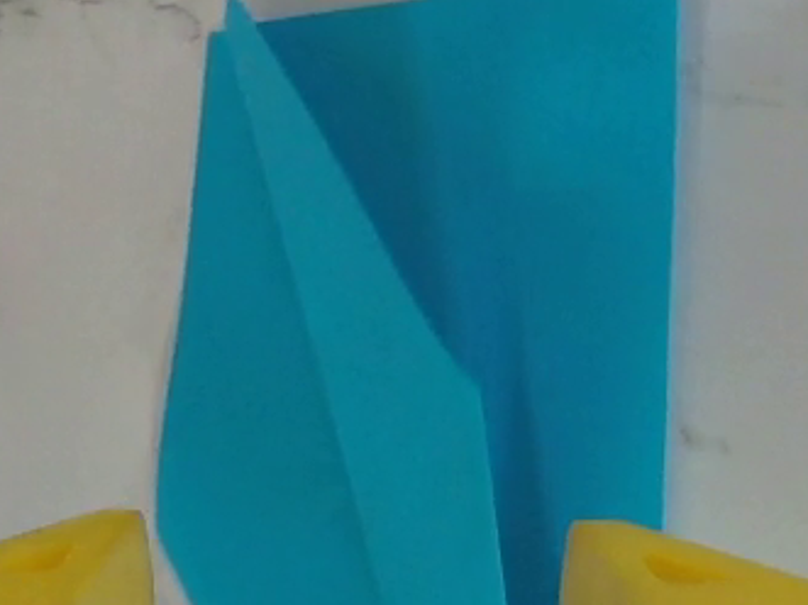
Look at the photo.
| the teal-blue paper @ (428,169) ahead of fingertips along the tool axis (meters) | 0.079 |
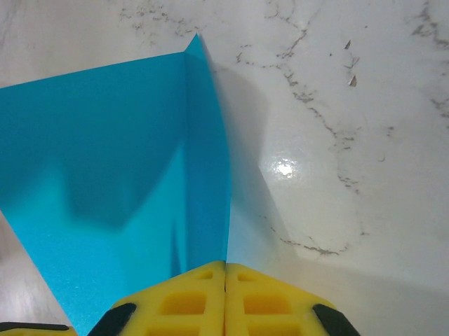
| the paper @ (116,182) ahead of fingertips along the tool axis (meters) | 0.024 |
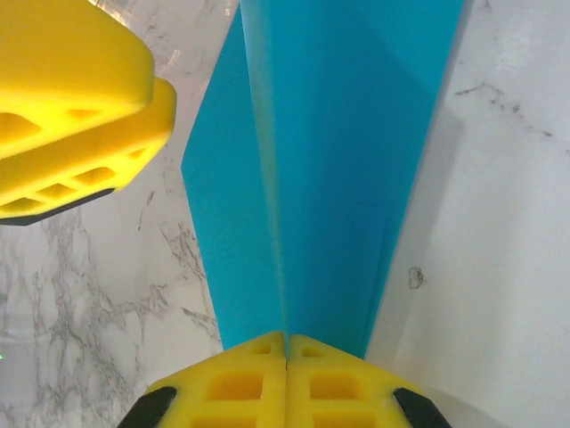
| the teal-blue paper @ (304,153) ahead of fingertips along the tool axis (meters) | 0.037 |
